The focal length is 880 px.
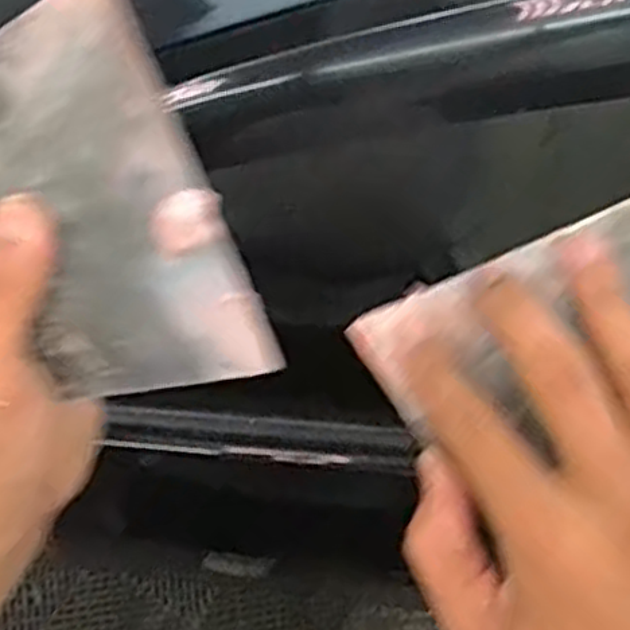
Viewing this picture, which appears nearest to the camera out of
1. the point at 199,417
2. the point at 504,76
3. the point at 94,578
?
the point at 504,76

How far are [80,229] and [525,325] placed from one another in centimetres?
15.5

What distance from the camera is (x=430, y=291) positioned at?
1.070 feet

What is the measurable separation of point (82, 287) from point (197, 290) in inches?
1.65

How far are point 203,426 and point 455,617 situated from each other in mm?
379

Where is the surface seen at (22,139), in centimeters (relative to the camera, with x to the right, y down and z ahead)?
(-10.0, -6.0, 29.5)

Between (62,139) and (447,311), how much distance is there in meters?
0.150

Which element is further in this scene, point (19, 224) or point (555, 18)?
point (555, 18)

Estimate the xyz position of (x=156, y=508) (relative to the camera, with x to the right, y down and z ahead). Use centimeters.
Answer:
(-26.4, 31.7, 149.8)

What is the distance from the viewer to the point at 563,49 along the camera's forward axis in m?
0.363

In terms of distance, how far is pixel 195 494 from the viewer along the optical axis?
151.0cm

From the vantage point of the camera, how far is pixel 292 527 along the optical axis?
1525 millimetres

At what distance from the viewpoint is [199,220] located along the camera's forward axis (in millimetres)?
297

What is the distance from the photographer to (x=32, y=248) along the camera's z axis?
0.299m

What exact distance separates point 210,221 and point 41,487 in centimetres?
12.2

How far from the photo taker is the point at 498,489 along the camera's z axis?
279mm

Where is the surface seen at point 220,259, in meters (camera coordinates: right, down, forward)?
(-0.033, -0.020, 0.304)

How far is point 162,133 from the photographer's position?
0.291m

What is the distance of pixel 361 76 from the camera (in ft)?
1.215

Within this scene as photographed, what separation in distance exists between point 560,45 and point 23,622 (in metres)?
1.374

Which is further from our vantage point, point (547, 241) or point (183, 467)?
point (183, 467)

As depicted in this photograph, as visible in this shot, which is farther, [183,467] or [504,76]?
[183,467]

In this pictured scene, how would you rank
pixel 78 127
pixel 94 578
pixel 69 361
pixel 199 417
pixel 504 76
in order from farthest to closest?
pixel 94 578
pixel 199 417
pixel 504 76
pixel 69 361
pixel 78 127
